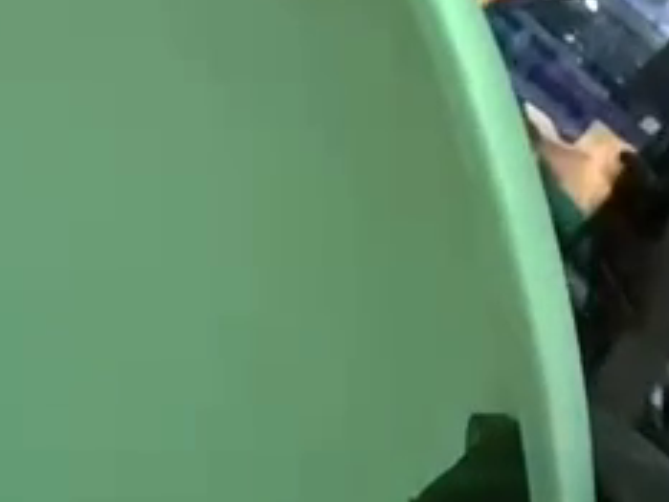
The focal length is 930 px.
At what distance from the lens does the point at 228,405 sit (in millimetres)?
152

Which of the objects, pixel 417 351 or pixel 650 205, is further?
pixel 650 205

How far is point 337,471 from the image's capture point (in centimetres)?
13.7

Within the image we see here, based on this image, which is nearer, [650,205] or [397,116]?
[397,116]

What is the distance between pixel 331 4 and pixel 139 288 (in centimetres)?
6.5

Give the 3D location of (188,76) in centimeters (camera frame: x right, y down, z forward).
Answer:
(-2.1, -2.6, 14.4)

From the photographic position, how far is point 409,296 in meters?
0.121

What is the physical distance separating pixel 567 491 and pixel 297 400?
0.071 meters

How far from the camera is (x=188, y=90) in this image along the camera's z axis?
14.4 centimetres

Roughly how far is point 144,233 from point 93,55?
0.029 m

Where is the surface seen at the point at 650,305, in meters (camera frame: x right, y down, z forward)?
(0.143, 0.025, 0.405)

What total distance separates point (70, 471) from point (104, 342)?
0.026m

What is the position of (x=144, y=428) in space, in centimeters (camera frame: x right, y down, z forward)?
(-3.2, 3.1, 16.3)

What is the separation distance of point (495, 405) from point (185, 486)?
6.8cm

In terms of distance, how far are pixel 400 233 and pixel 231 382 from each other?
4.6cm

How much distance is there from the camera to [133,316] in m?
0.162

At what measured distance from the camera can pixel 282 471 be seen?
0.475 ft

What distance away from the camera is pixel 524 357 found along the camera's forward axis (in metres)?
0.078

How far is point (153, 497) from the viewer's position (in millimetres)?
162

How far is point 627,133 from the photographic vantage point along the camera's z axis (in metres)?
0.790
